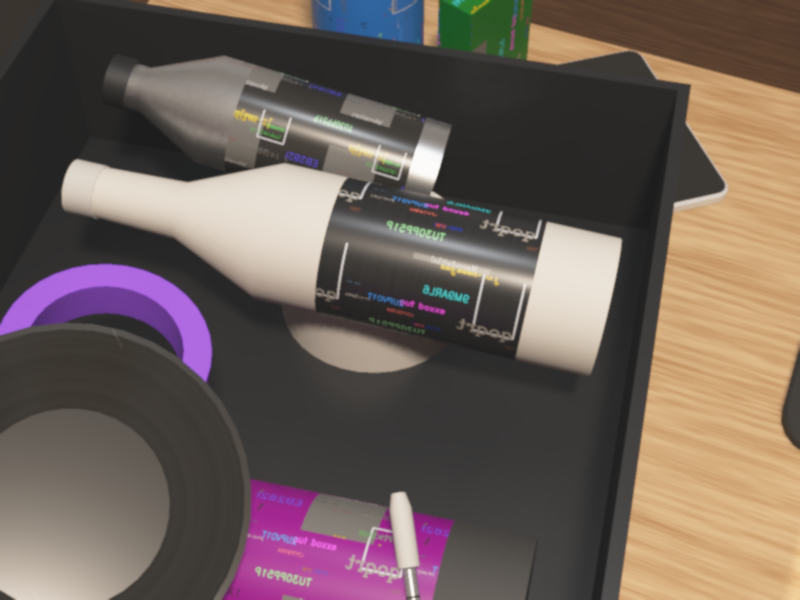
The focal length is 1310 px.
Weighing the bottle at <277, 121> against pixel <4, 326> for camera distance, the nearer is pixel <4, 326>.
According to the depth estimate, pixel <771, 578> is 0.684 m from the camera.
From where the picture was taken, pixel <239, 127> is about 0.732 m away.
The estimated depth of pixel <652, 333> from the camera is 0.638 m.
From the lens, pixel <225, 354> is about 0.778 m away.
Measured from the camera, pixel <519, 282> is 0.665 m away.
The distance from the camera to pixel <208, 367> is 0.641 m.
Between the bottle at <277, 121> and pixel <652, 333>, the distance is 0.243 m.
